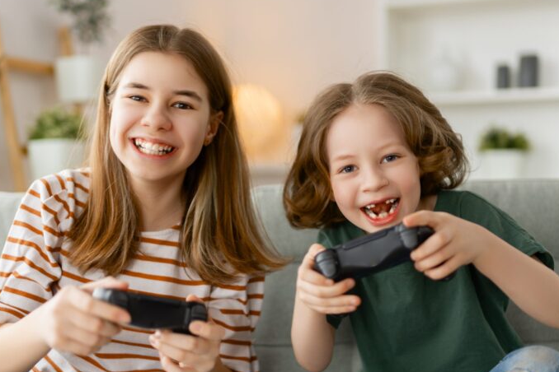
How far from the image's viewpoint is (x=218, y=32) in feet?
13.7

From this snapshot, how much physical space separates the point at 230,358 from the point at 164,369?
15cm

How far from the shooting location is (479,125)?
3797mm

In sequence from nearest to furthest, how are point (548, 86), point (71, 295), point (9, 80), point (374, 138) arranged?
point (71, 295) → point (374, 138) → point (9, 80) → point (548, 86)

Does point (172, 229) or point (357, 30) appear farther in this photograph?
point (357, 30)

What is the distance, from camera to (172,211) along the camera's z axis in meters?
1.39

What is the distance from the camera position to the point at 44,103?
3125 mm

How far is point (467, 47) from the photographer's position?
12.6 feet

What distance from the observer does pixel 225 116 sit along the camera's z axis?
140cm

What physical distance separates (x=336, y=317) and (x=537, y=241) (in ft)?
1.11

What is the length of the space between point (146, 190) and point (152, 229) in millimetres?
67

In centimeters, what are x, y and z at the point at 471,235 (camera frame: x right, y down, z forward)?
(26, 7, 110)

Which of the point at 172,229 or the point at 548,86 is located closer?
the point at 172,229

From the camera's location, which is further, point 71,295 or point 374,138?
point 374,138

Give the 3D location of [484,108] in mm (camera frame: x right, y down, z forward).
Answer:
(942, -357, 3787)

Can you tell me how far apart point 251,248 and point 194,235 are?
0.32ft

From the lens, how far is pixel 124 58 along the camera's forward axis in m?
1.33

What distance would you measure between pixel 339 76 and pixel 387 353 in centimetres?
284

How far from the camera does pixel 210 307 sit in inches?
51.8

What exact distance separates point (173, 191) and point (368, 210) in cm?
34

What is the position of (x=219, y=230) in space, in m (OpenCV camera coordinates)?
(-0.10, 0.07, 1.34)

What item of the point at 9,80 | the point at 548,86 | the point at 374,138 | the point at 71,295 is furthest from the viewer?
the point at 548,86

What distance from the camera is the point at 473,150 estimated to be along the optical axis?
12.4ft
